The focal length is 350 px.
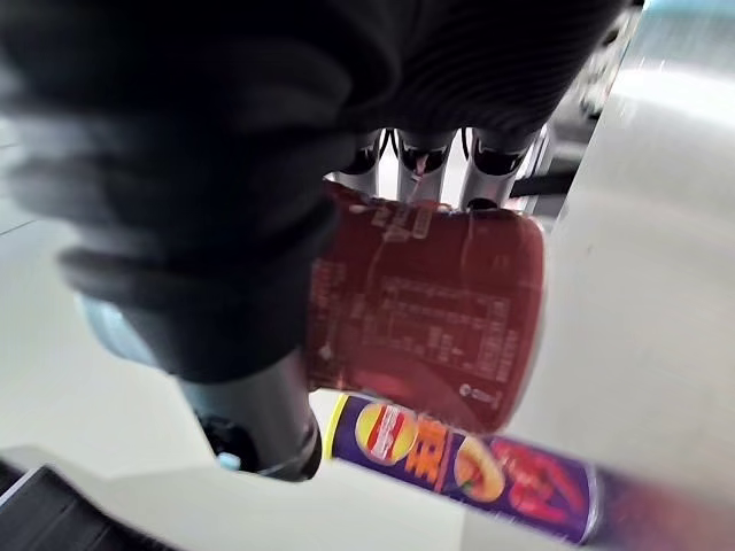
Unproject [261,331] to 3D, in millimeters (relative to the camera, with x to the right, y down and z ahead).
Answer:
(-18, 8, 64)

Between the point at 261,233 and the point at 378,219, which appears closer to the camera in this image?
the point at 261,233

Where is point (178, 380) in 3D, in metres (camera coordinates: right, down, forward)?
(-0.036, 0.018, 0.069)

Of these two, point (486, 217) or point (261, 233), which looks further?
point (486, 217)

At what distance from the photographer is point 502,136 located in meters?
0.11

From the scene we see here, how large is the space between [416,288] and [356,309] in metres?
0.02

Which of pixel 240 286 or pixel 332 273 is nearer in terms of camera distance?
pixel 240 286

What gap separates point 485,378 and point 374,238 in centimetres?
4.5

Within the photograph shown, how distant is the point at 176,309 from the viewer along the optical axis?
5.6cm

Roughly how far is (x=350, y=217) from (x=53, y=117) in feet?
0.21

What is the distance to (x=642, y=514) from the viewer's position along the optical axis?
0.23m

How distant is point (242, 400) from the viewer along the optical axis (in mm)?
70

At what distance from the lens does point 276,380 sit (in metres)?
0.07

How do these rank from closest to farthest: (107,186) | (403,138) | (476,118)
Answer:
(107,186), (476,118), (403,138)

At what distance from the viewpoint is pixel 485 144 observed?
11.9 cm

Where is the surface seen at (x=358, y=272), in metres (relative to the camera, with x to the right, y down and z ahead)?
(0.000, -0.004, 0.090)

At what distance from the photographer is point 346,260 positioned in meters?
0.09

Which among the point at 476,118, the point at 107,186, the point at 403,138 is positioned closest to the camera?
the point at 107,186

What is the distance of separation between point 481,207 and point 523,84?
0.08 metres

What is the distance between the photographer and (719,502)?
0.20 m

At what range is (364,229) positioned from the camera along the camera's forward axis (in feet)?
0.30

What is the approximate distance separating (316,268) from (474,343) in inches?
1.73

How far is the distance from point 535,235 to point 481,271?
0.02m
